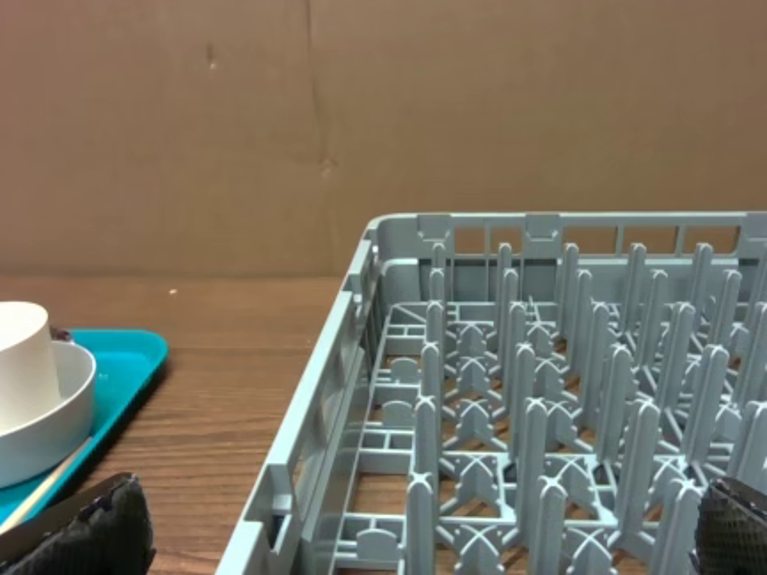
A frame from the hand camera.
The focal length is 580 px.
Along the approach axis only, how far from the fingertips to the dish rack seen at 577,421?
252 mm
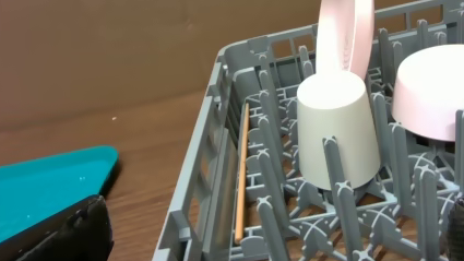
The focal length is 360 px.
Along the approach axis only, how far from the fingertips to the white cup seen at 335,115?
168 mm
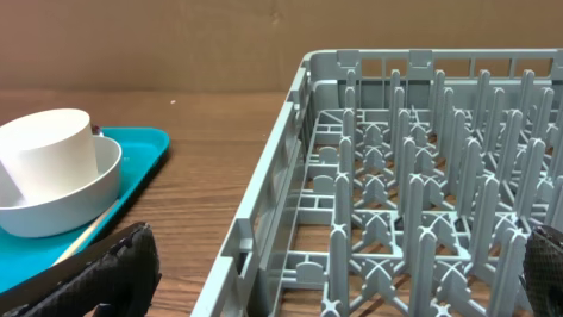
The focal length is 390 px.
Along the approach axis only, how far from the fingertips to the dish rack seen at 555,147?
271 mm
